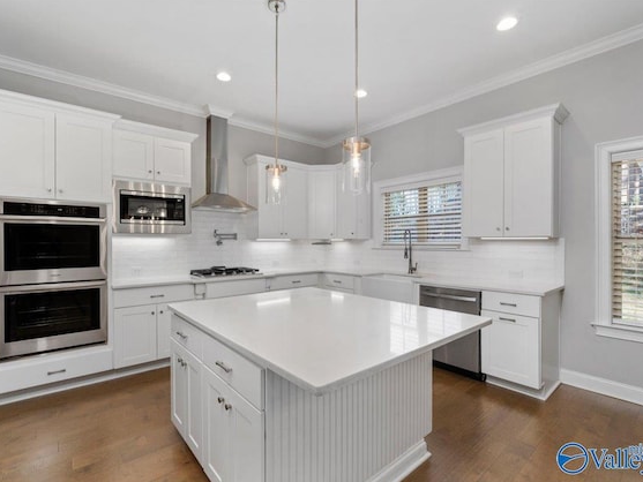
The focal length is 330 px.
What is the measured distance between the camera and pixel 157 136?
3.52m

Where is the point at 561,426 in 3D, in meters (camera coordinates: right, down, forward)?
(1.71, 1.32, 2.45)

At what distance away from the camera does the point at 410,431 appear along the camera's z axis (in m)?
1.95

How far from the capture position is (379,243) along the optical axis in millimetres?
4761

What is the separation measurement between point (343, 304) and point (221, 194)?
259 centimetres

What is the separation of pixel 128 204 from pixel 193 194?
35.9 inches

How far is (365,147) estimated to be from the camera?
174cm

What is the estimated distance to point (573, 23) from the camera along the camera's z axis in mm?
2673

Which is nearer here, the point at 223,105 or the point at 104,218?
the point at 104,218

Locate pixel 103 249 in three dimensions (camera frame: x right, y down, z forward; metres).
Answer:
(-2.06, 0.08, 3.03)

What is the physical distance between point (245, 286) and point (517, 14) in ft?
11.8

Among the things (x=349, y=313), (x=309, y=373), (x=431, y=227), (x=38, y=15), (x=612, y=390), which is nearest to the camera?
(x=309, y=373)

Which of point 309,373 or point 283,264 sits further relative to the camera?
point 283,264

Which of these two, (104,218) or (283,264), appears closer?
(104,218)

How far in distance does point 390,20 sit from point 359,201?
2.49m

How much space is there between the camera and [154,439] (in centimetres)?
217

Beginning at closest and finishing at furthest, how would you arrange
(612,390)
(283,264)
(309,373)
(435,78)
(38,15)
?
(309,373) < (38,15) < (612,390) < (435,78) < (283,264)

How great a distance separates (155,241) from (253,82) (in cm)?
211

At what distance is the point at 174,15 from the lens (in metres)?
2.44

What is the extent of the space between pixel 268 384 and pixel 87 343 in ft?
8.50

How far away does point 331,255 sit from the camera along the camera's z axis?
5.46 metres

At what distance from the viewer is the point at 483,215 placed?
3392mm

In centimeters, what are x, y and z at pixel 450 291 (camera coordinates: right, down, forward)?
(127, 50, 334)
